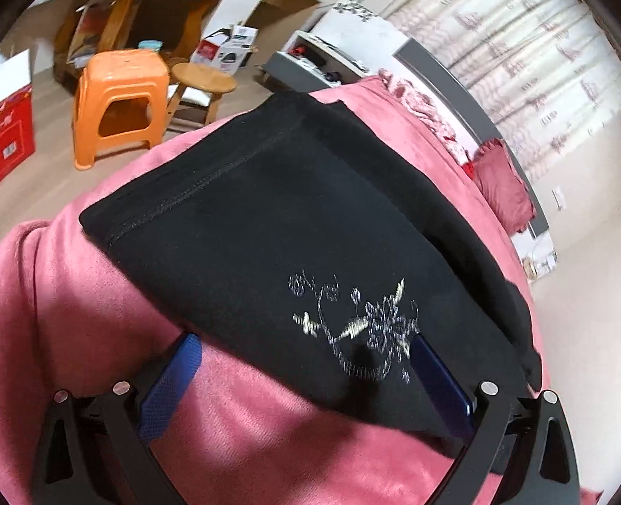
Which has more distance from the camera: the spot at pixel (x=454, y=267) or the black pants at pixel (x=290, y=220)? The spot at pixel (x=454, y=267)
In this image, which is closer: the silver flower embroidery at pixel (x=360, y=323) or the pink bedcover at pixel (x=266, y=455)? The pink bedcover
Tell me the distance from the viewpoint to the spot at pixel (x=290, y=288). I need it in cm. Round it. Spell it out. Twelve centimetres
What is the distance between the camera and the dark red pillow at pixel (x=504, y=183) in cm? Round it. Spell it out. One hundred thirty-one centimetres
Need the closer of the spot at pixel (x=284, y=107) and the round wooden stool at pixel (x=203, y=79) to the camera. The spot at pixel (x=284, y=107)
